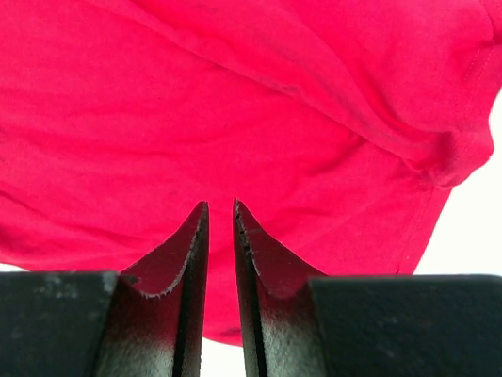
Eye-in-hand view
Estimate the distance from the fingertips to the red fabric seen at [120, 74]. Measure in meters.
0.164
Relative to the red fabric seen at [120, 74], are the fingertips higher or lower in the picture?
lower
